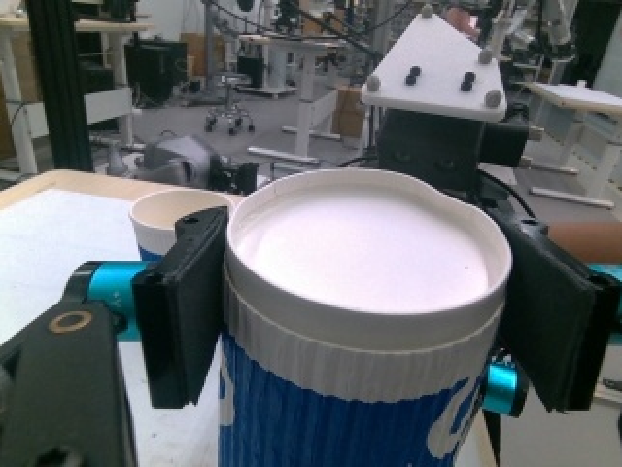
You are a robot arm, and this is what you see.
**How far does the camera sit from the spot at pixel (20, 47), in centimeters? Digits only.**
184.1

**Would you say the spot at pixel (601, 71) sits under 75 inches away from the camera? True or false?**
false

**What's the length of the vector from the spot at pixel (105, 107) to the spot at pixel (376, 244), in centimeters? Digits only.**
259.0

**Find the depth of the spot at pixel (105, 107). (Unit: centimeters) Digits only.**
231.4

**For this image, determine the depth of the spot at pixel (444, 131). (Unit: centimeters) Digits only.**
16.4

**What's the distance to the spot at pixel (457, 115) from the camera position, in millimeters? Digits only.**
151

